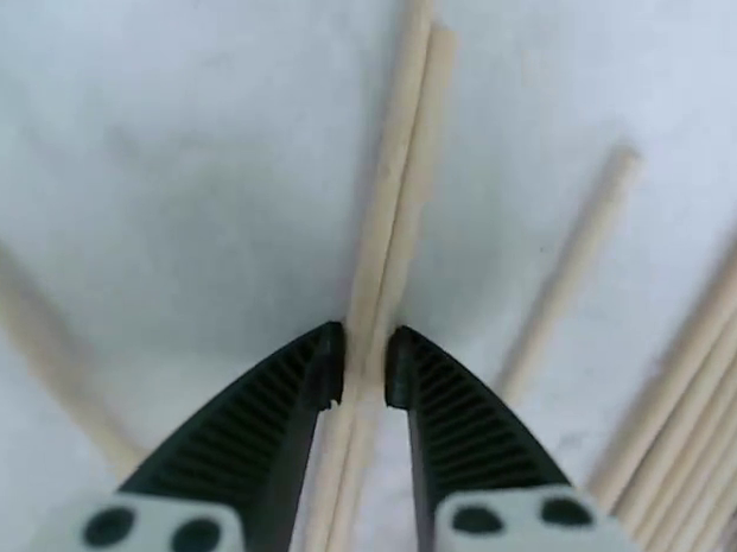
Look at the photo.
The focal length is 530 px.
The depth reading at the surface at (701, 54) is 12.0 cm.
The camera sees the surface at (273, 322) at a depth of 13.6 cm.
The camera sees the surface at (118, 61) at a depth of 11.0 cm.
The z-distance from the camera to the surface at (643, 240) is 13.7 cm.
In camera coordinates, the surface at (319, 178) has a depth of 12.4 cm.
